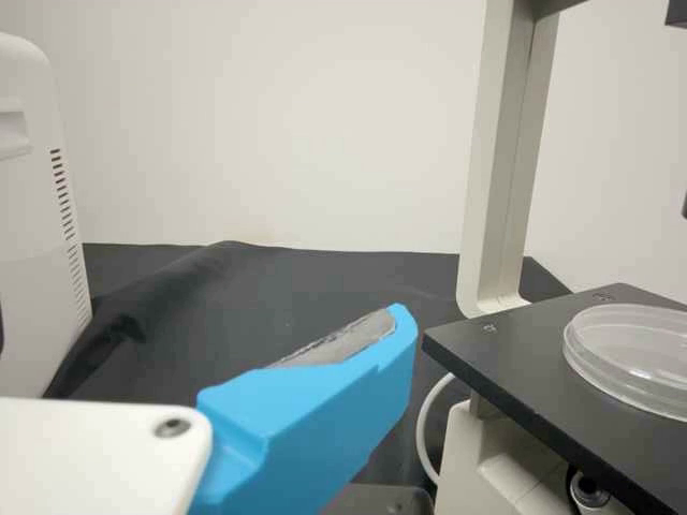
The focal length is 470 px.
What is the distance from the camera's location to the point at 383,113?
820 mm

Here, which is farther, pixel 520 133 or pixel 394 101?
pixel 394 101

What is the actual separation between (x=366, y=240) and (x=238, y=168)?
0.28 meters

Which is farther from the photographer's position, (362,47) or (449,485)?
(362,47)

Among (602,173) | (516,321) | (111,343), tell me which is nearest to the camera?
(516,321)

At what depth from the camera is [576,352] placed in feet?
0.74

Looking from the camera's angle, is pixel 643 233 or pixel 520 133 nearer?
pixel 520 133

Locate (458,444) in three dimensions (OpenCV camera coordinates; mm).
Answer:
(68, 112, 281)

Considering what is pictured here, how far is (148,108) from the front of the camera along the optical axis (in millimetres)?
859

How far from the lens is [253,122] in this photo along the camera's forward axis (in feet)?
2.78

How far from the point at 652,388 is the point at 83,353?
0.46 m

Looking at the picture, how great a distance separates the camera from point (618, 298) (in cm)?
29.7

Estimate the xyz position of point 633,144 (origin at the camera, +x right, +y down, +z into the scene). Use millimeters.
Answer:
(450, -174, 735)

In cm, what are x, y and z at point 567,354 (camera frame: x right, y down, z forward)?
(10.8, 4.8, 22.8)

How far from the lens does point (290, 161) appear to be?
86.2 cm

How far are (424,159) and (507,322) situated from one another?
61.3 cm

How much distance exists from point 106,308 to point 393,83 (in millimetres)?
569

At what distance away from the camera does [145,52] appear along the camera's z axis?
2.724 feet

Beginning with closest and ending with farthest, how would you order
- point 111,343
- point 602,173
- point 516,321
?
1. point 516,321
2. point 111,343
3. point 602,173

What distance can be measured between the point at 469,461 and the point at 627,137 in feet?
2.17

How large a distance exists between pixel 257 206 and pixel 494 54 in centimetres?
67.5

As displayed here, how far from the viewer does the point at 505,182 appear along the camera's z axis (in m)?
0.29

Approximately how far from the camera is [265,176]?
875mm
